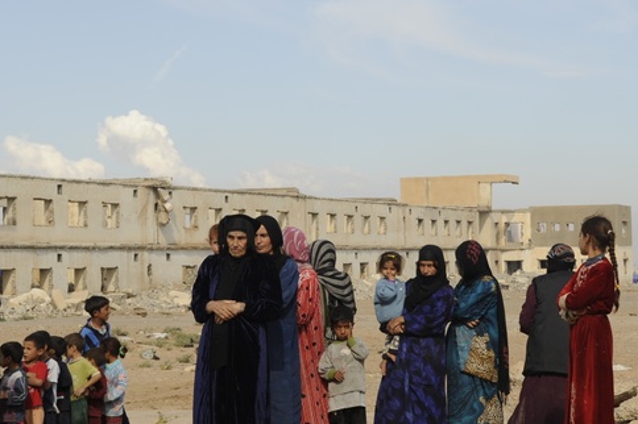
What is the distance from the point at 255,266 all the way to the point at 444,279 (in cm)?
157

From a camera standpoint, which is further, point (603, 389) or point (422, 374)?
point (422, 374)

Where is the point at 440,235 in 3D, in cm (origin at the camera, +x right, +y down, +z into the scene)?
(645, 122, 6206)

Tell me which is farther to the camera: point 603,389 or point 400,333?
point 400,333

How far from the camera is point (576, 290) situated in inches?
275

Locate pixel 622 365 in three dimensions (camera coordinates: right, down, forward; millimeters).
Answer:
(4907, 2483, 18806)

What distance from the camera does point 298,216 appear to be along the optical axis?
4936 cm

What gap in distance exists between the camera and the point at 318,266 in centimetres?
854

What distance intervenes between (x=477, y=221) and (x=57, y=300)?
111 ft

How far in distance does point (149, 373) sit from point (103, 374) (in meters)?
10.1

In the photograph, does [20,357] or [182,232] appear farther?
[182,232]

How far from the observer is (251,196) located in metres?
47.1

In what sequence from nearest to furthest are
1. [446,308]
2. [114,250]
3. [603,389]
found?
[603,389]
[446,308]
[114,250]

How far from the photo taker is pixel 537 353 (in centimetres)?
781

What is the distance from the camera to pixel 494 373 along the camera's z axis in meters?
8.27

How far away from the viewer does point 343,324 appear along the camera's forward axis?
842 centimetres

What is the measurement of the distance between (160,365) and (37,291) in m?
16.7

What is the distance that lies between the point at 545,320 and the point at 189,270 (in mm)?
37050

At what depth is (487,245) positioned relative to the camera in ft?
218

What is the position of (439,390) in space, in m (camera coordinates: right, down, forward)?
(0.87, 1.29, 8.49)

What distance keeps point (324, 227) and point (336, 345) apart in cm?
4350

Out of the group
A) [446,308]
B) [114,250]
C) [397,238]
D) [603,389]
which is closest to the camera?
[603,389]

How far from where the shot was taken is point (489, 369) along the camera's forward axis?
824cm
